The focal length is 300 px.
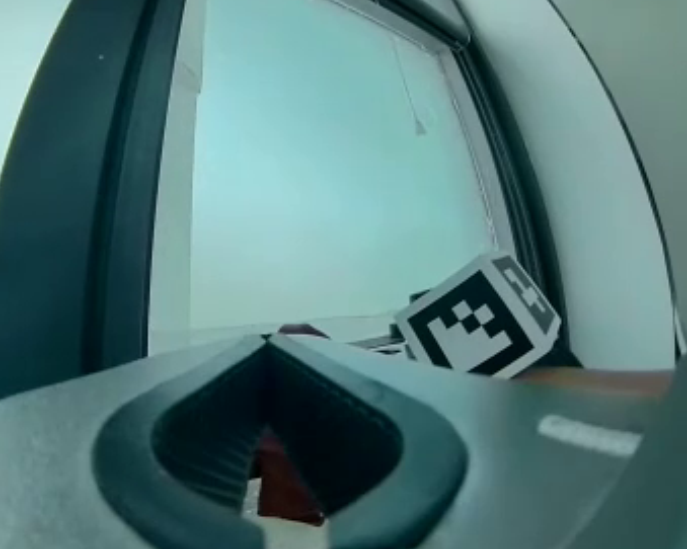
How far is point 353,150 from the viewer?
1.643 ft

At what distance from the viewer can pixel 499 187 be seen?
0.748 meters

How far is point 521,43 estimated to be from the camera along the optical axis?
0.699 metres

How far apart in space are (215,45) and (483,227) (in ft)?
2.303

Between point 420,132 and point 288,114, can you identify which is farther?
point 420,132

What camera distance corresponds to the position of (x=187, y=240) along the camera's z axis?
1.033 ft

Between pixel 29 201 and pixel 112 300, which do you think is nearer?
pixel 29 201

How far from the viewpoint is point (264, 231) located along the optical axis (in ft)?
1.242

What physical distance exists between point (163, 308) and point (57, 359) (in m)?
0.146

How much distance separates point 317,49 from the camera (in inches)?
19.17

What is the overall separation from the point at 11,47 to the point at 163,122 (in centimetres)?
23.6

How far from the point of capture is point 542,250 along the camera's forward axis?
0.722m

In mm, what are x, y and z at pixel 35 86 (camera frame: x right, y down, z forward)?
(-237, -136, 129)

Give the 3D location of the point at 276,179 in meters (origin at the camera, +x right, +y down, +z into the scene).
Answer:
(-0.089, -0.129, 0.398)

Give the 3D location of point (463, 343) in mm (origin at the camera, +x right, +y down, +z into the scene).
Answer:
(66, 39, 177)

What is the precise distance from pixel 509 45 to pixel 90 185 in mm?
1069

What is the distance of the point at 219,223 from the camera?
34.1 cm

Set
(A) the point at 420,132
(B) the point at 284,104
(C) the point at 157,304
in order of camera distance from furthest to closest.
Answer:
1. (A) the point at 420,132
2. (B) the point at 284,104
3. (C) the point at 157,304

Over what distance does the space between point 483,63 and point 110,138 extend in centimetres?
98.0

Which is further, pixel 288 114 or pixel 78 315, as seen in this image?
pixel 288 114

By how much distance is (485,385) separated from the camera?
8.6 centimetres

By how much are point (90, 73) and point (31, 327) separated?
0.210 m

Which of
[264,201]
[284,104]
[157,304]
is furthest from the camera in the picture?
[284,104]
